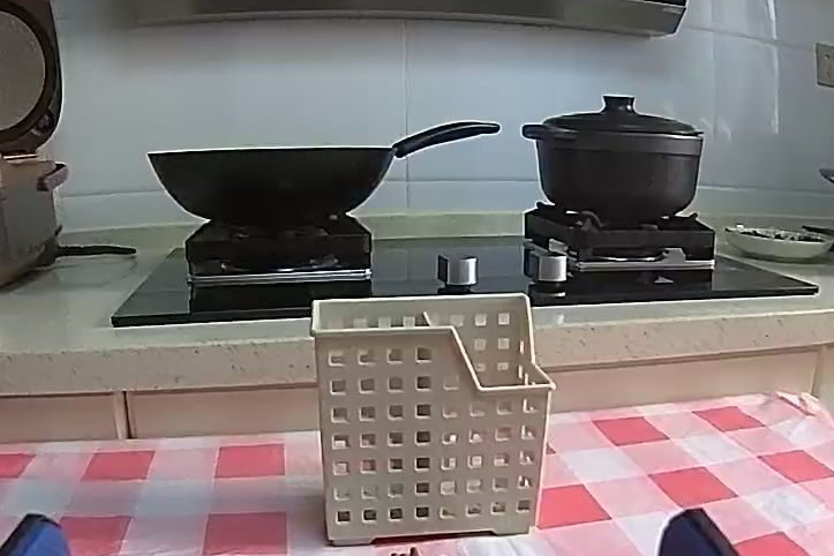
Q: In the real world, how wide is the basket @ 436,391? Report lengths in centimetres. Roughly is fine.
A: around 14 centimetres
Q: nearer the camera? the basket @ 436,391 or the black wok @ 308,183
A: the basket
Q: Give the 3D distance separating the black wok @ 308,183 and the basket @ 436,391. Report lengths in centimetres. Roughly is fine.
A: around 42 centimetres
